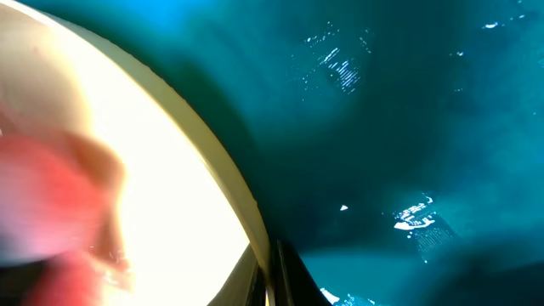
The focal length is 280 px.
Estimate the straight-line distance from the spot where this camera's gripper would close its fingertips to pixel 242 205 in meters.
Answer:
0.02

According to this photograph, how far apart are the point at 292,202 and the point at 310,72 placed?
0.134 feet

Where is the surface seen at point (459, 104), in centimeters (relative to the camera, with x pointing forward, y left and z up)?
(6.3, -4.4, 1.1)

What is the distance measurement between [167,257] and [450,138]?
113 mm

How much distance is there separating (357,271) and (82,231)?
120 mm

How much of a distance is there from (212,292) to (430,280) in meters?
0.08

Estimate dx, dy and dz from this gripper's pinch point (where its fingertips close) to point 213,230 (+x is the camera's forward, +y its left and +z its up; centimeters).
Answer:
(0.9, 2.1, 0.5)

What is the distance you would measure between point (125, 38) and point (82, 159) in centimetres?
5.7

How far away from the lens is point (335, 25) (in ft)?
0.21

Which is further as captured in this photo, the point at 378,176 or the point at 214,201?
the point at 214,201

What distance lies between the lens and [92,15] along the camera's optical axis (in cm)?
8.5

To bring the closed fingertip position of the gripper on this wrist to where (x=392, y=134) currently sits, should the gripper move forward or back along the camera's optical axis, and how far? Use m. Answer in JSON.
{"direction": "back", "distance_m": 0.024}

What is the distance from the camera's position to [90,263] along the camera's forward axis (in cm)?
13.1

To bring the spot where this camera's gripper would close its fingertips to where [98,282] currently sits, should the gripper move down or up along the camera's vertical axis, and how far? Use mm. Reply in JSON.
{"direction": "down", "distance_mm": 29}

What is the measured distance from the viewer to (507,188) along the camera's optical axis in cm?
6.7

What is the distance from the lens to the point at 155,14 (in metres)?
0.08

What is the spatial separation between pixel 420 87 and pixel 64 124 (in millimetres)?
124

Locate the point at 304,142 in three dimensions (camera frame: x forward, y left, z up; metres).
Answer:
(0.080, -0.010, 0.003)

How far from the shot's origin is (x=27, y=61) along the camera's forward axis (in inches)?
3.85

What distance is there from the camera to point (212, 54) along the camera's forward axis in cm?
7.8

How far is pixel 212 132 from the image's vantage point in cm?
8.7

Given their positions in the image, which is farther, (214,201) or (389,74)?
(214,201)

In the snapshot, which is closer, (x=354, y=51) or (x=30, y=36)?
(x=354, y=51)

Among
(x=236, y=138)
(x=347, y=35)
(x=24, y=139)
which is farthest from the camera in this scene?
(x=24, y=139)

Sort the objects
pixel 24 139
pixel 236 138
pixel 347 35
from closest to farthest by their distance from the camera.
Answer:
pixel 347 35 → pixel 236 138 → pixel 24 139

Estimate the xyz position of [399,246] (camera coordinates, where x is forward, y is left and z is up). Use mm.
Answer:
(84, -39, -29)

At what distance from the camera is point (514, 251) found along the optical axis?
7.3 centimetres
